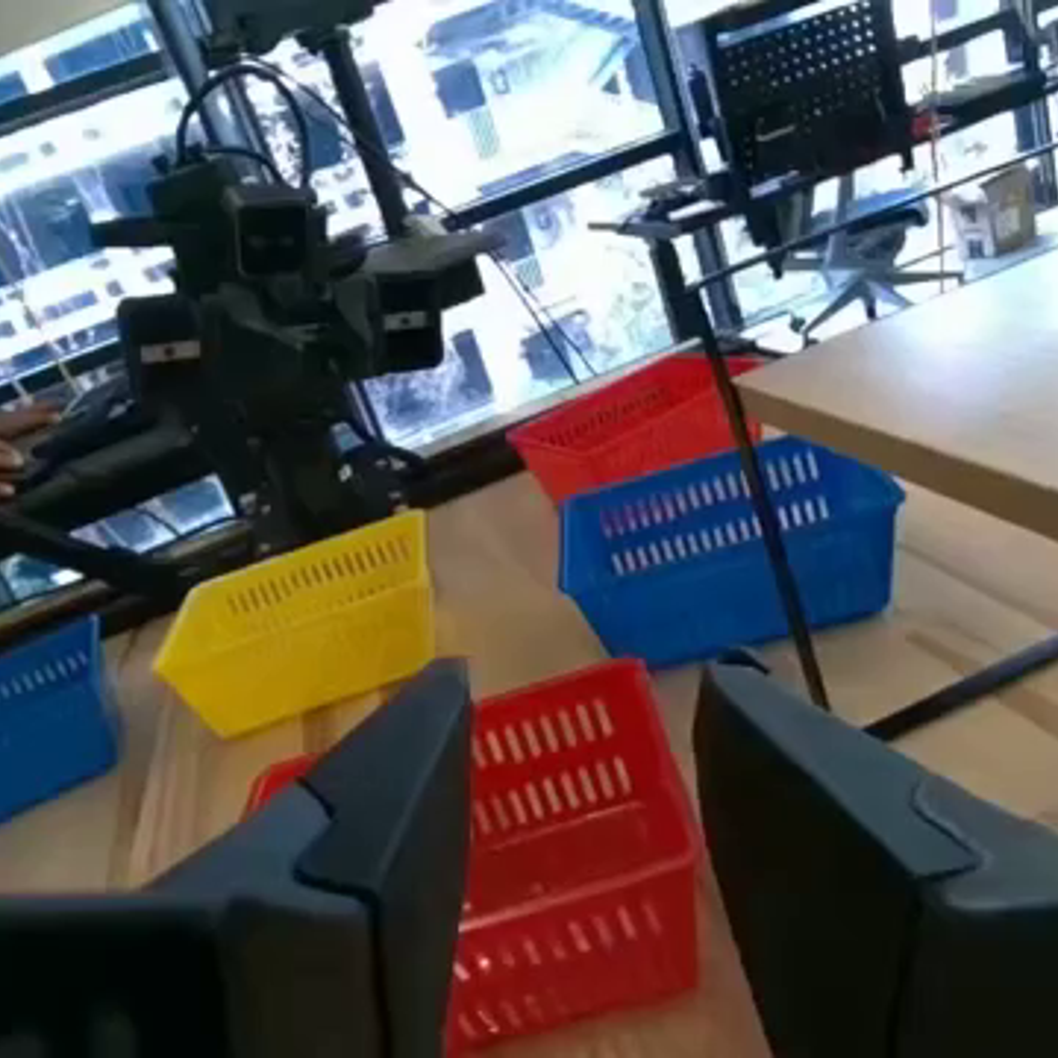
What's the camera's distance to the red basket at x=577, y=944? In metres, please. Reply in plain English.
Answer: That's 0.270 m.
For a 0.31 m opening, is the yellow basket at x=301, y=630 narrow enough?
Answer: Yes.
What's the camera depth reading for the yellow basket at x=301, y=630? In metres, please. Reply in plain English.
Answer: Somewhere near 0.499 m.
What's the straight distance from the red basket at x=577, y=944 over to the yellow basket at x=301, y=630? In metres, please. Reply in plain English.
Answer: Somewhere around 0.269 m.
